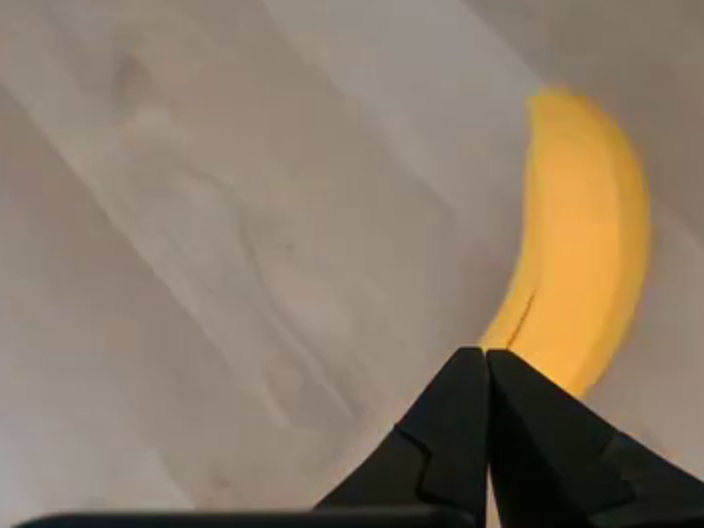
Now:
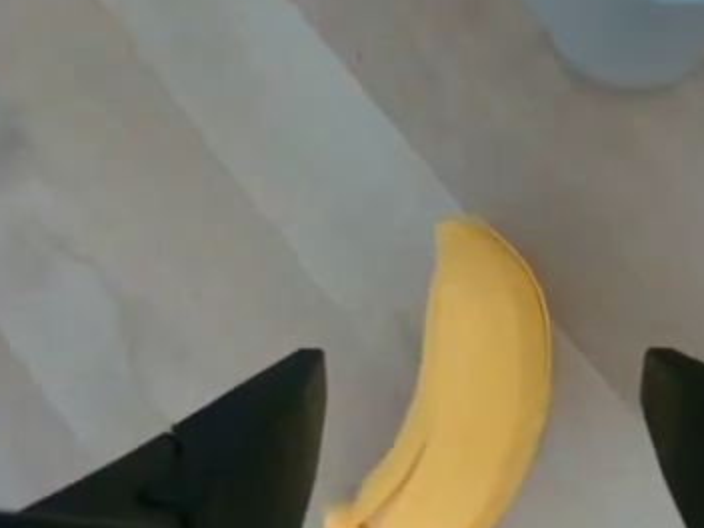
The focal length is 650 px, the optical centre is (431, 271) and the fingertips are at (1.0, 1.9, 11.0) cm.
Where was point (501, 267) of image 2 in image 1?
[592, 122]
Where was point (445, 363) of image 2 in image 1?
[547, 217]
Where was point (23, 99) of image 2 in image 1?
[138, 31]
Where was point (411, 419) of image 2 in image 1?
[518, 274]
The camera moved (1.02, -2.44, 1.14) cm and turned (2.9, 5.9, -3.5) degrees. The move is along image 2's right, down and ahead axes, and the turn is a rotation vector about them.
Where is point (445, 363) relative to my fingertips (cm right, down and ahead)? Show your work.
Same point in image 1: (547, 217)
Lens distortion: small
With the camera's turn undone = (547, 217) rotated by (-2.9, -5.9, 3.5) degrees = (481, 256)
Shift in y = 256 − 363 = -107 px
Pixels from centre = 256 − 271 = -15 px
Depth = (focal length × move down − pixels from centre × move ahead) / shift = (650 × (-2.44) − (-15) × 1.14) / (-107) = (-1586 − (-17.1)) / (-107) = -1568.9 / (-107) = 14.7 cm
Right of the camera = (x − centre x) × depth / focal length = (445 − 431) × 14.7 / 650 = 0.3 cm
Down from the camera = (y − centre y) × depth / focal length = (363 − 271) × 14.7 / 650 = 2.1 cm
Offset = (right, down, depth) − fingertips = (0.3, 2.1, 14.7) − (1.0, 1.9, 11.0) = (-0.7, 0.2, 3.7) cm
If I closed now, would that point be between the fingertips? no
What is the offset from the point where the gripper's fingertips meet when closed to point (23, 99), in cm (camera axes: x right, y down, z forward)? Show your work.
Same point in image 1: (138, 31)
Lens distortion: small
With the camera's turn undone = (138, 31) rotated by (-2.9, -5.9, 3.5) degrees = (75, 36)
Shift in y = 36 − 99 = -63 px
Pixels from centre = 36 − 271 = -235 px
Depth = (focal length × move down − pixels from centre × move ahead) / shift = (650 × (-2.44) − (-235) × 1.14) / (-63) = (-1586 − (-267.9)) / (-63) = -1318.1 / (-63) = 20.9 cm
Right of the camera ≈ -13.3 cm
Down from the camera ≈ -5.6 cm
Offset = (right, down, depth) − fingertips = (-13.3, -5.6, 20.9) − (1.0, 1.9, 11.0) = (-14.3, -7.5, 9.9) cm
If I closed now, would that point be between the fingertips? no
